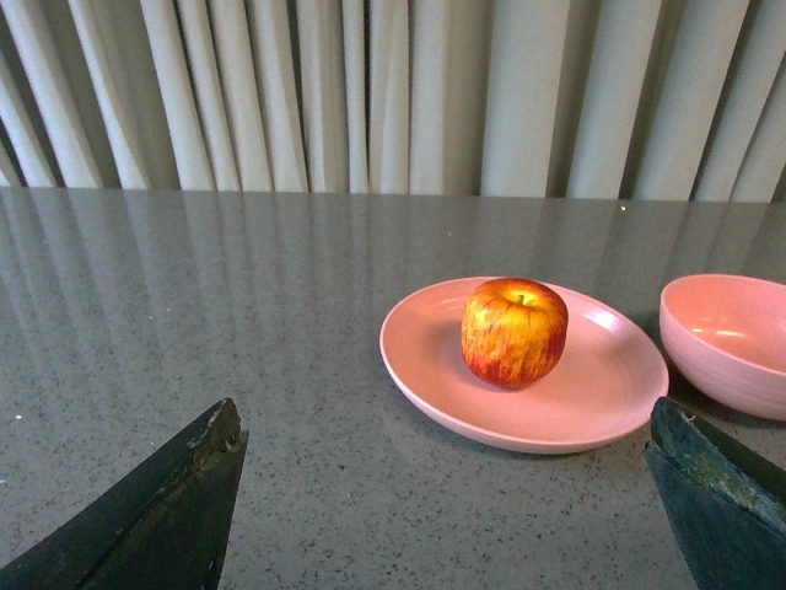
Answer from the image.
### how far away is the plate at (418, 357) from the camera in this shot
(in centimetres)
The plate at (418, 357) sits about 35.9 cm away.

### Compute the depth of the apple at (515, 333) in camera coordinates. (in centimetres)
About 29.9 cm from the camera.

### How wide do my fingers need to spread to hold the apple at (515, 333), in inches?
Somewhere near 2.5 in.

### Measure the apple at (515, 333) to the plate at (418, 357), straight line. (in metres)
Close to 0.085 m.

